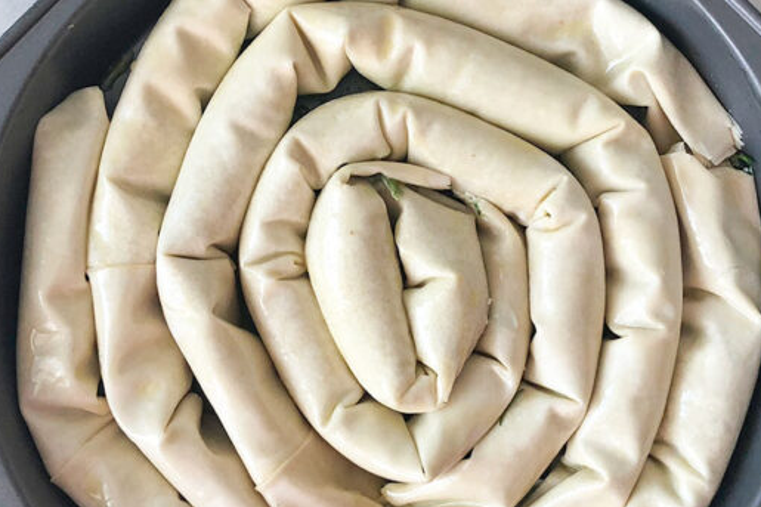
The round baking pan at column 115, row 11 appears at a camera distance of 523 millimetres.
